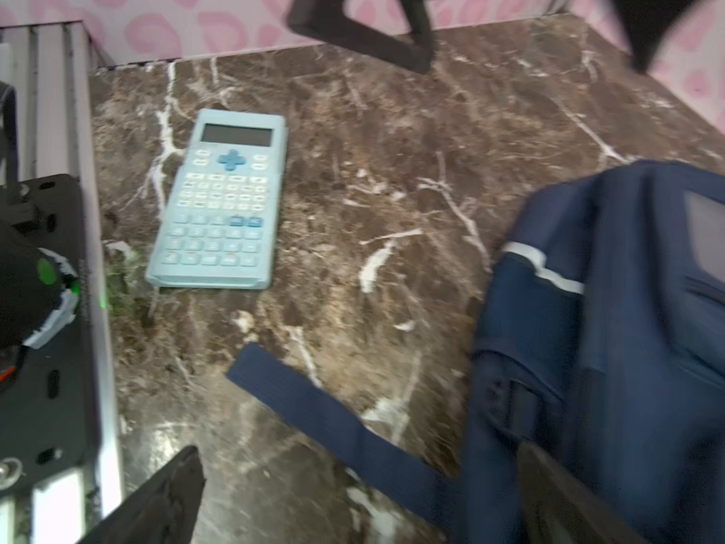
Where should a robot be, right or left of the calculator, to push it away from the side edge of the picture it's nearest? Answer: Left.
For a grab at the centre of this view, which way would the grab be too far relative to the calculator, right or left? Answer: Right.
